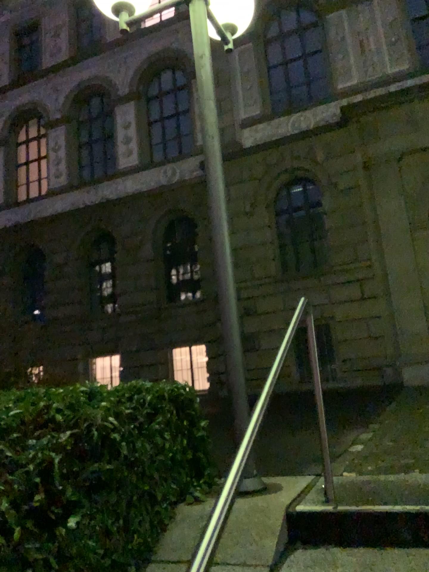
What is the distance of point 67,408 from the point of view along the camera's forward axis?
7.58ft

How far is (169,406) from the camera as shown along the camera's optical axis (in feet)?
8.99

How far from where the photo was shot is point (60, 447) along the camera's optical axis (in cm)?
203

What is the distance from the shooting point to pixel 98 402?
246 cm

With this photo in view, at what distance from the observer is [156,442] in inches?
95.4

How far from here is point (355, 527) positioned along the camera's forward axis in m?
2.10

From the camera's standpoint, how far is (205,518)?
2293mm

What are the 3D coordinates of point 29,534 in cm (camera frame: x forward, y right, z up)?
(176, -68, -93)

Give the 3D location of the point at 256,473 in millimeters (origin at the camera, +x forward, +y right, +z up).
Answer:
(3014, 273, -1218)

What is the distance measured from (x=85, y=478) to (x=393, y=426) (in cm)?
273

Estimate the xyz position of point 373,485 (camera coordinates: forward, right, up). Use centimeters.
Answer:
(240, 80, -103)

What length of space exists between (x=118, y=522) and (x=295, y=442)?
6.94 feet

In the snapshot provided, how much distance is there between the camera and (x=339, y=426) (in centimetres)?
416

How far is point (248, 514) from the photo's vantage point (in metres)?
2.23
